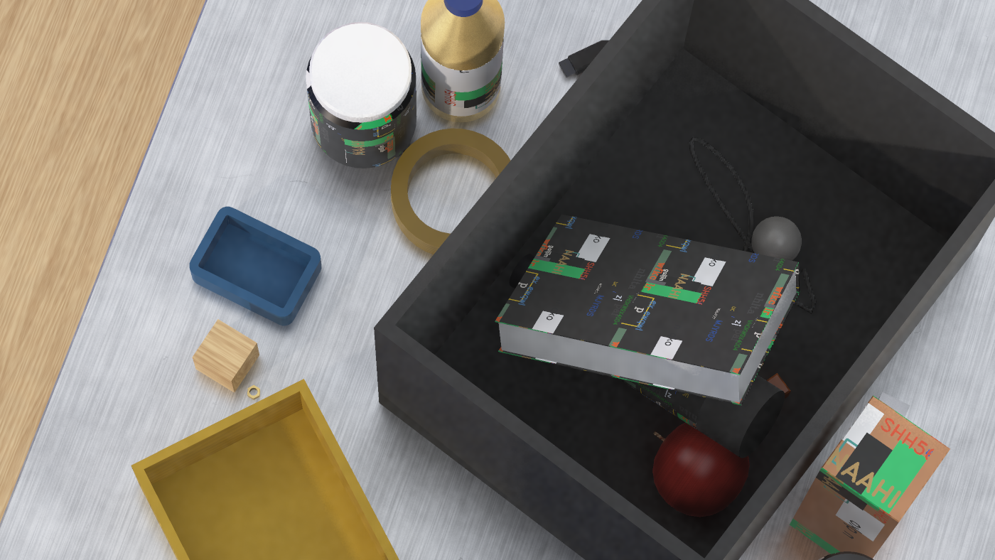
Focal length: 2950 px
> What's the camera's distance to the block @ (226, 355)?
2.31 metres.
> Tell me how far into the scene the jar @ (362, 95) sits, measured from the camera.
2.29 metres.
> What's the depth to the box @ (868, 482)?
2.13 metres.
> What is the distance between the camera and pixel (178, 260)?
2.37 metres.
